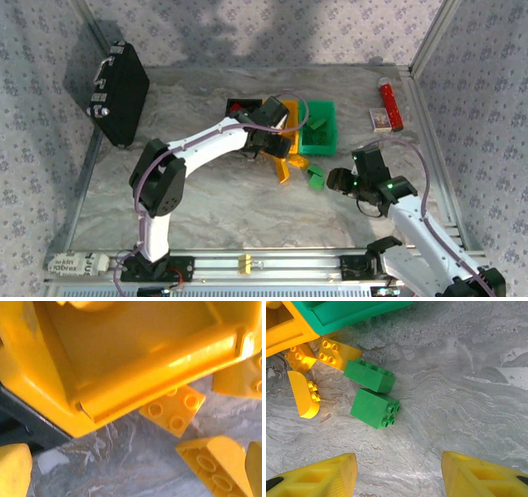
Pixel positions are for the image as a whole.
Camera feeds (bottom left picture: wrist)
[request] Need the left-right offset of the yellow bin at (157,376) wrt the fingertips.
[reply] right 11 mm
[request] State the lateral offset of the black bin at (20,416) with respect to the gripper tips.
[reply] left 52 mm
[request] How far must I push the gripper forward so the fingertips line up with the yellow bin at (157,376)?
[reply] 50 mm
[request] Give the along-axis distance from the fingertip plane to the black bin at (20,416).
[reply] 22 mm
